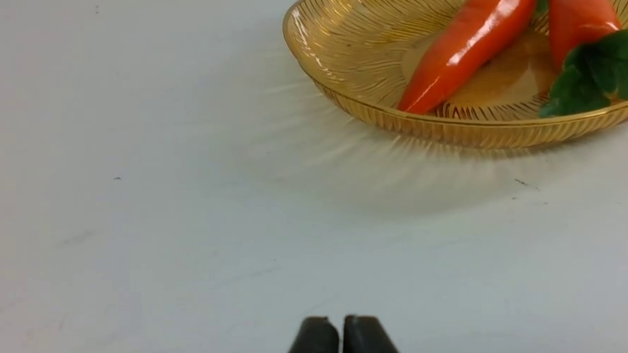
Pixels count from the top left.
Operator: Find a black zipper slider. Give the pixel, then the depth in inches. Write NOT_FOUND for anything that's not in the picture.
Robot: NOT_FOUND
Operator: How long would a straight line from the amber plate at [337, 32] to point [57, 58] be? Reply in plain English. Write NOT_FOUND for anything that's not in the picture.
Robot: The vector from the amber plate at [337, 32] to point [57, 58] has a length of 8.6 inches.
Operator: Quick check: how far is point [527, 107] from point [500, 152]? Reply in plain English.
Robot: distance from point [527, 107] to point [500, 152] is roughly 1.7 inches
Operator: Quick one: depth of point [237, 209]? Reply in plain English.
Robot: The distance from the camera to point [237, 209] is 13.2 inches.
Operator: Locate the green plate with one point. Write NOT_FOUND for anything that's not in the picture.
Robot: NOT_FOUND
